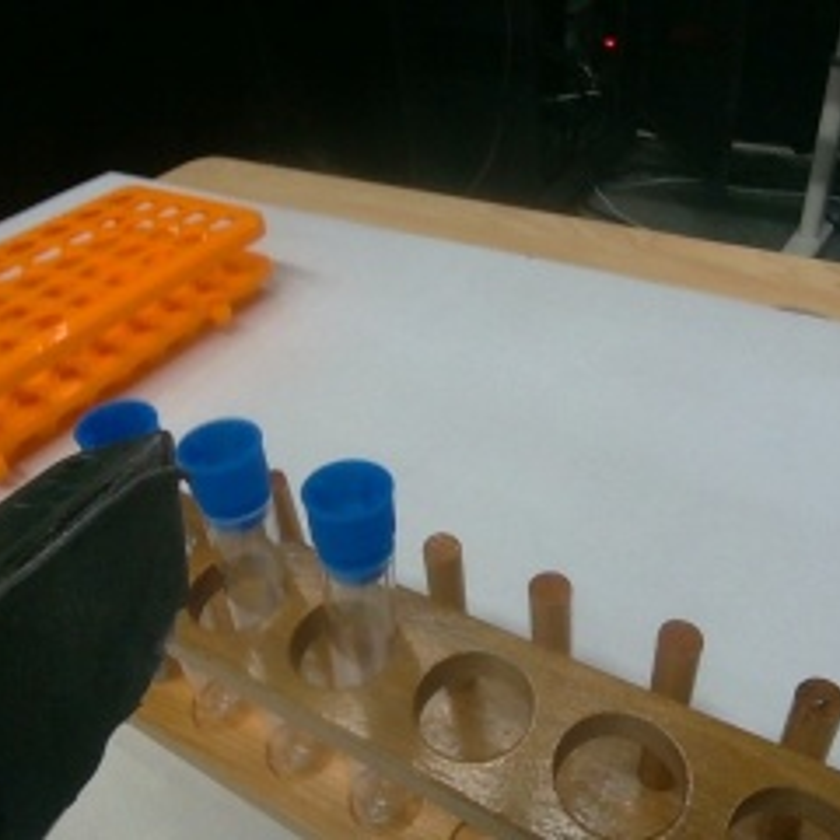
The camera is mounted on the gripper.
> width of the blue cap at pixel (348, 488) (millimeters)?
~14 millimeters.
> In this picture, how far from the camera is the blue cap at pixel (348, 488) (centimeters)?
~13.8 centimeters.
